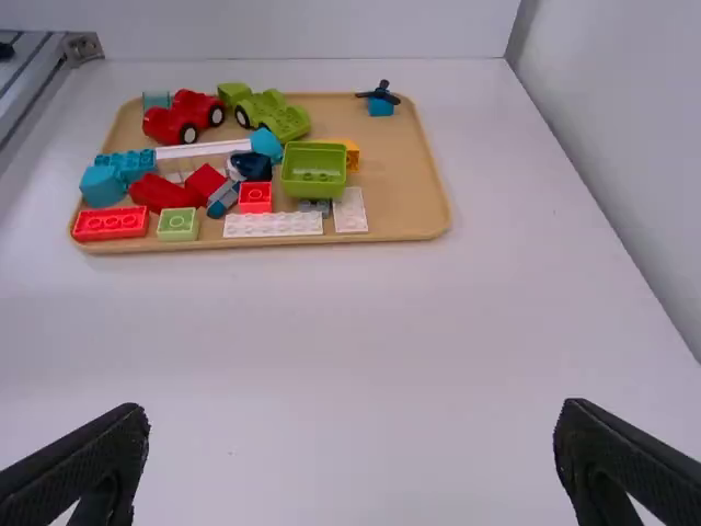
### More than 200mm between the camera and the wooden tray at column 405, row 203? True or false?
true

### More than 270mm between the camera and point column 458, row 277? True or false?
true

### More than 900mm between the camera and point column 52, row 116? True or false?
false

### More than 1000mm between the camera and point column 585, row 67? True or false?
false

